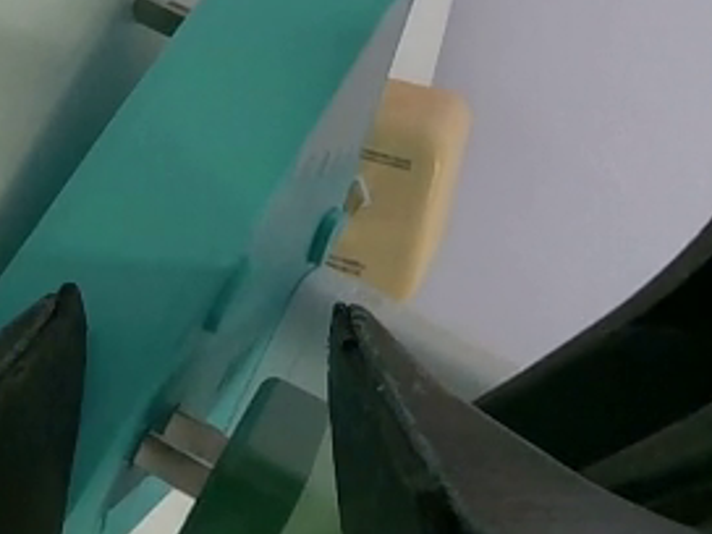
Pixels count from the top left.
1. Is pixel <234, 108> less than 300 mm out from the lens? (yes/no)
yes
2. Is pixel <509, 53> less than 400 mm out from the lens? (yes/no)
no
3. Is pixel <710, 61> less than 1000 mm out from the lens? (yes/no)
yes
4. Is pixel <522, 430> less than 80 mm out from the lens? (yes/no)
no
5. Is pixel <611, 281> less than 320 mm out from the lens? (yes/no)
no
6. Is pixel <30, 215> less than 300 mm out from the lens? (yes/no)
yes
